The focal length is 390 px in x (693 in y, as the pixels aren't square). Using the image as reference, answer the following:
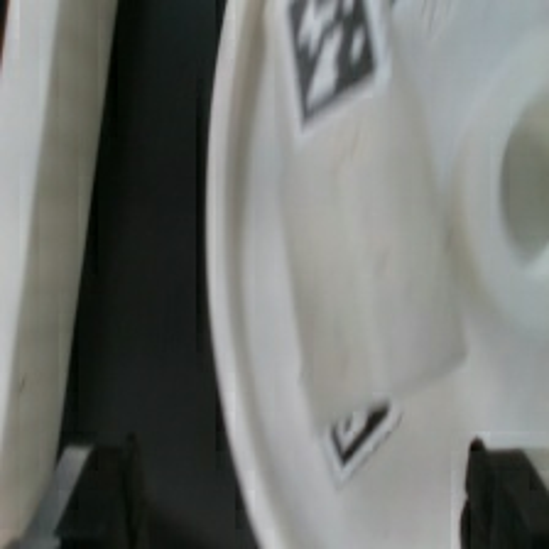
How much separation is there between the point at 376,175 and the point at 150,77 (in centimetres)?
10.6

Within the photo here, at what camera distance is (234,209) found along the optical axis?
14.3 centimetres

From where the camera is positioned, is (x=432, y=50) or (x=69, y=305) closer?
(x=432, y=50)

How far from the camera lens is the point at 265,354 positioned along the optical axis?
144 millimetres

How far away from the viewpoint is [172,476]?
0.510 feet

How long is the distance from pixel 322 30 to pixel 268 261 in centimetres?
5.4

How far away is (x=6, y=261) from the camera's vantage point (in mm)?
137

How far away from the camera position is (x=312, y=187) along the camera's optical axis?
0.330ft

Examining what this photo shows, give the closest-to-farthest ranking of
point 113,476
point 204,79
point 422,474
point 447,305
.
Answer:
point 113,476 → point 447,305 → point 422,474 → point 204,79

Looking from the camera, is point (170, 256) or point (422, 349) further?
point (170, 256)

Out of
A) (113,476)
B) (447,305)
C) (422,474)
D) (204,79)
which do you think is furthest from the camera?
(204,79)

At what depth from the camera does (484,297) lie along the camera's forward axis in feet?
0.422

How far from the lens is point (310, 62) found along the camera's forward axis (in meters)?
0.106

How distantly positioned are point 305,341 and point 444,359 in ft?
0.113

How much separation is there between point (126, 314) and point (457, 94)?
0.135m

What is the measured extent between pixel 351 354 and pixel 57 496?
0.063 metres

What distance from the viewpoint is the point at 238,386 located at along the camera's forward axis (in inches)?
5.36

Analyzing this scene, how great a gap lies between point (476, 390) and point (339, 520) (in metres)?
0.054

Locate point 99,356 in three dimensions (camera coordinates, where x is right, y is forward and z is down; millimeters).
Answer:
(-75, 163, 20)

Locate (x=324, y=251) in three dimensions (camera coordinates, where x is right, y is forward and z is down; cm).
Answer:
(1.2, 9.8, -0.3)

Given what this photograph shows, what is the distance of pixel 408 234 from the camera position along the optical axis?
0.310 feet

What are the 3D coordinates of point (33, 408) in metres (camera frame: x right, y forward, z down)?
(-0.095, 0.150, 0.030)

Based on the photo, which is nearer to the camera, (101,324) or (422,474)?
(422,474)
